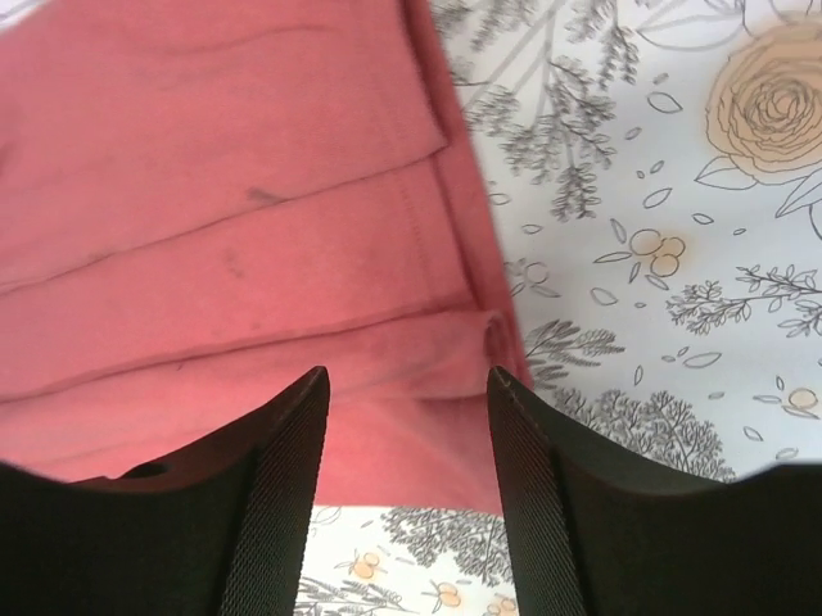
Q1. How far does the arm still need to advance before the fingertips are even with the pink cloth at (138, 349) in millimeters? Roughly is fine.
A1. 75 millimeters

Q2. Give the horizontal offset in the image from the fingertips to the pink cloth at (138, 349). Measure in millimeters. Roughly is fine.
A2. left 145 millimeters

